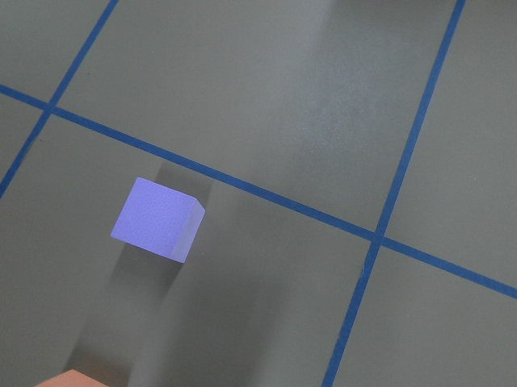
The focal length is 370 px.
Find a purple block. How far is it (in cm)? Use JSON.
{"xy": [158, 221], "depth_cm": 34.8}
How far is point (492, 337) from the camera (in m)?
0.38
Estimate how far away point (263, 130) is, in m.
0.43
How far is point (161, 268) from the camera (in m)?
0.40
